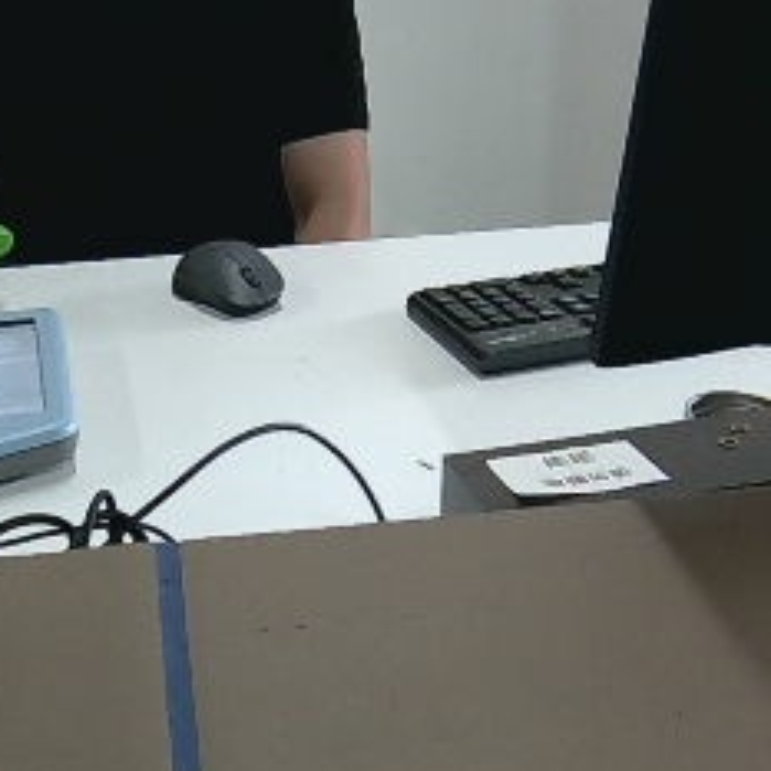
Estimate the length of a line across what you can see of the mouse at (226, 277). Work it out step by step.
Physical size: about 8.6 cm
Edge pixels: (173, 277), (279, 277)
Apparent size = 279 - 173 = 106 px
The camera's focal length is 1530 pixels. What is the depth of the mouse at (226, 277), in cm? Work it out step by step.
Depth = focal length * physical size / apparent size = 1530 * 8.6 / 106 = 124.1 cm
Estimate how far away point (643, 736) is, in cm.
52.7
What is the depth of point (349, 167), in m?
1.49
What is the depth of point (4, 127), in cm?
146.1
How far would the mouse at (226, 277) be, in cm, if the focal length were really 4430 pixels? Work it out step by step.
Depth = focal length * physical size / apparent size = 4430 * 8.6 / 106 = 359.4 cm
